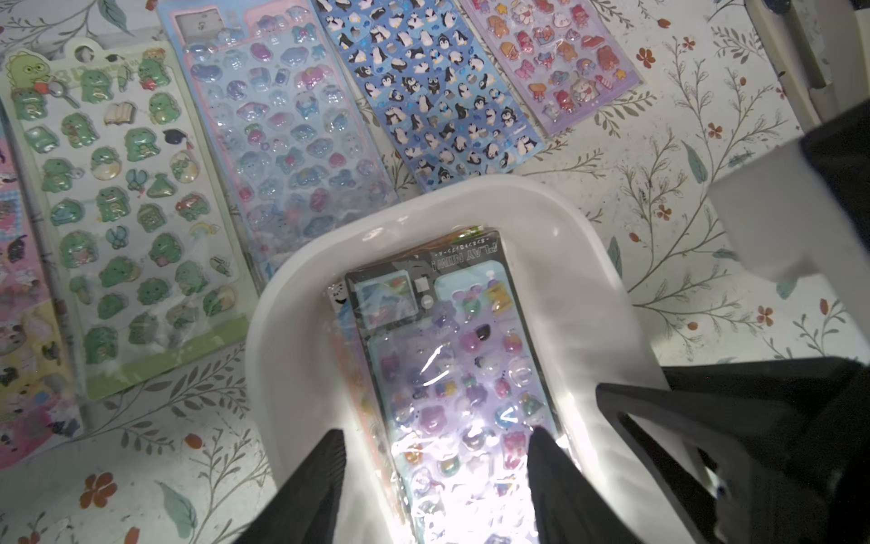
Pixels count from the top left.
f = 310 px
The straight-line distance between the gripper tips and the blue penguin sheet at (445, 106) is 200 mm.
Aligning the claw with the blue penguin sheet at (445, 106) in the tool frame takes 8 mm right and 88 mm up.
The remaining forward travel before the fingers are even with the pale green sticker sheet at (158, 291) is 89 mm.
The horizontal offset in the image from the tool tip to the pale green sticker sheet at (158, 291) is 158 mm left.
